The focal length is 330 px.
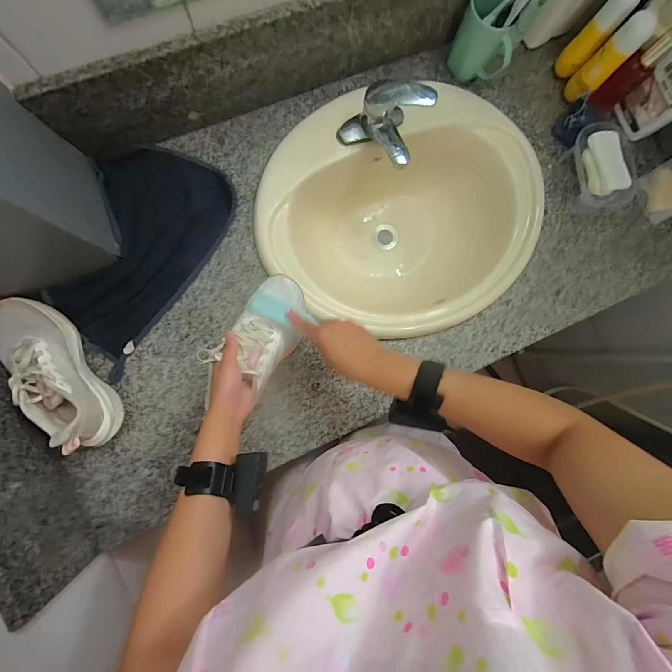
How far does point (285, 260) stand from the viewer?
0.575m

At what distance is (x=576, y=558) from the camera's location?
24.3cm

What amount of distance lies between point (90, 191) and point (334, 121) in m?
0.411

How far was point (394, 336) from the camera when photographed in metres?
0.594

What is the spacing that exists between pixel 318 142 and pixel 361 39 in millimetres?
168

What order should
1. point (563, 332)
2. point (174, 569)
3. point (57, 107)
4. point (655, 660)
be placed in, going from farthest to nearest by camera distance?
point (563, 332), point (57, 107), point (174, 569), point (655, 660)

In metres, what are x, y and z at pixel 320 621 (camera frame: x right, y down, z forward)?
(-0.011, 0.193, 0.226)

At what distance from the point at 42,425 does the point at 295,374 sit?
0.357 meters

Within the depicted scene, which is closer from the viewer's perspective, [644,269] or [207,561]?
[207,561]

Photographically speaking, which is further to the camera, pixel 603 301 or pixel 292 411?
pixel 603 301

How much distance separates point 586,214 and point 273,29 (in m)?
0.608

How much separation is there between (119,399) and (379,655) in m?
0.494

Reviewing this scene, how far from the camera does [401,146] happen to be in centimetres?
55.5

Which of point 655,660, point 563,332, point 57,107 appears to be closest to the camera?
point 655,660

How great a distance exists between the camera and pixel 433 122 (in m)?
0.635

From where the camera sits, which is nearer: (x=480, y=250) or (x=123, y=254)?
(x=123, y=254)

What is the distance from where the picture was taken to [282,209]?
575mm

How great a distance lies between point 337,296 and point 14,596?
0.661 meters

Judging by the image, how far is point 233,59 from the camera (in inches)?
19.19

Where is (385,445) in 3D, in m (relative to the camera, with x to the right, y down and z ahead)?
(0.067, 0.149, 0.453)

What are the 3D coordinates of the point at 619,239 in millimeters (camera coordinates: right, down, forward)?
(535, -181, 628)

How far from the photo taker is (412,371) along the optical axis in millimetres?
415

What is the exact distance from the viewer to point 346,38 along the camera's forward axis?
0.532m
